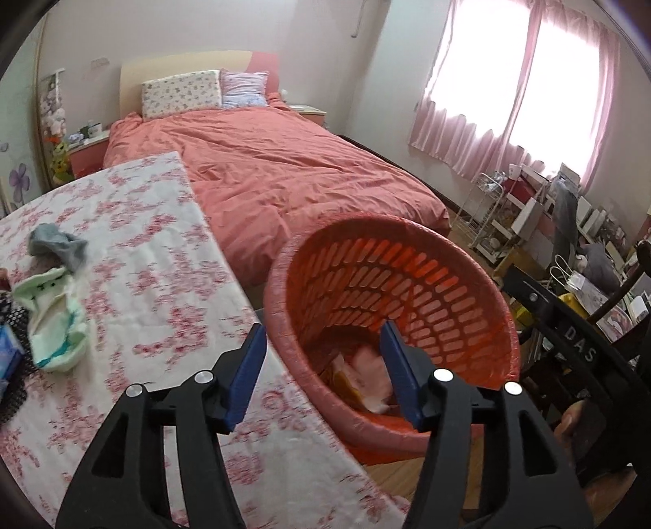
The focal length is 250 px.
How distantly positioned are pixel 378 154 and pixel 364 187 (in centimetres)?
208.2

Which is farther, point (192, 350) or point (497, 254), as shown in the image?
point (497, 254)

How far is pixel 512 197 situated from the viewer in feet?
4.50

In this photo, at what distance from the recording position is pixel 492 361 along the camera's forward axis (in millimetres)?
222

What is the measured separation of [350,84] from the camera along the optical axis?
97.76 inches

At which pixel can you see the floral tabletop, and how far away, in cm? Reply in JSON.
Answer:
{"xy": [162, 265], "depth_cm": 18.1}

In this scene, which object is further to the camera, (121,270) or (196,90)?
(196,90)

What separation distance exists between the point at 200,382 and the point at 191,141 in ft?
4.64

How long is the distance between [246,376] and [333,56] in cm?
311.9

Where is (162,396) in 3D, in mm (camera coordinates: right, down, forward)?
(-56, 45, 64)

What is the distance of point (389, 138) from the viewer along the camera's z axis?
8.225ft

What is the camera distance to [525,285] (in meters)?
0.12

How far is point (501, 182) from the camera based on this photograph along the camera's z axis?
143.4 cm

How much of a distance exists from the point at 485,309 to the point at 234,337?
0.939 feet

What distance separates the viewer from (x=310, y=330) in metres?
0.39

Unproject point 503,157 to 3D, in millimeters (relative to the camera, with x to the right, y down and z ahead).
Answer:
(1498, -900, 1559)

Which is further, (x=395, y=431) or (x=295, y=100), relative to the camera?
(x=295, y=100)

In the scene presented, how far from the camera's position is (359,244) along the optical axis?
33.1 cm
